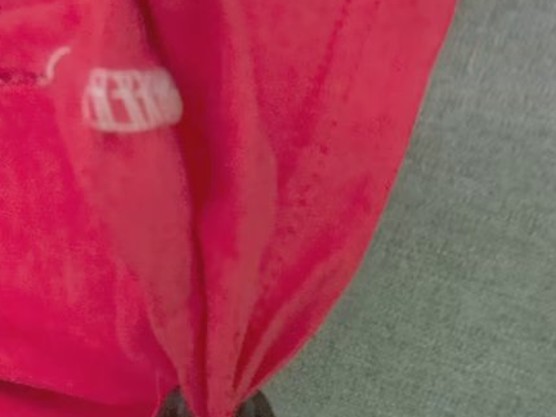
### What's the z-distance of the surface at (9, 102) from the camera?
Somewhere near 133 millimeters.

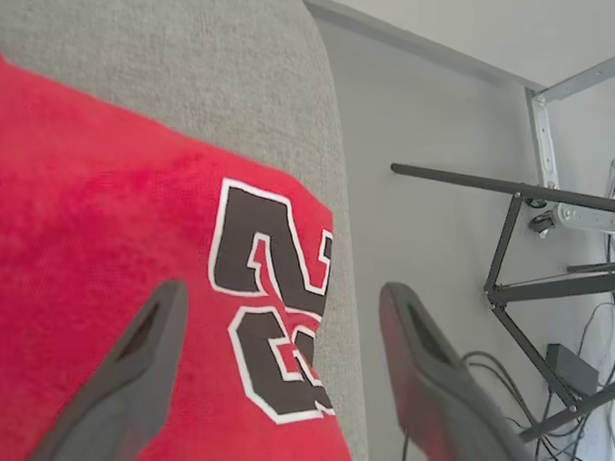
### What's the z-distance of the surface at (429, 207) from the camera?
Somewhere near 1076 millimeters.

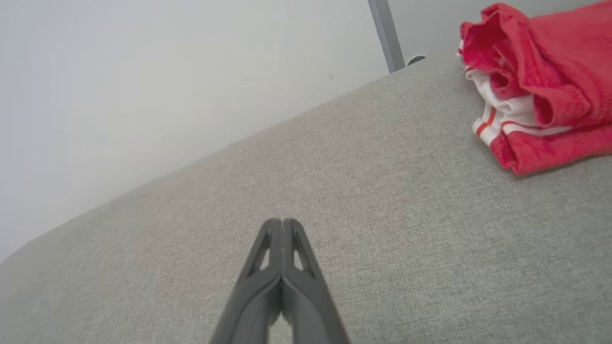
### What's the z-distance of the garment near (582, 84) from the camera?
Somewhere near 191 millimeters.

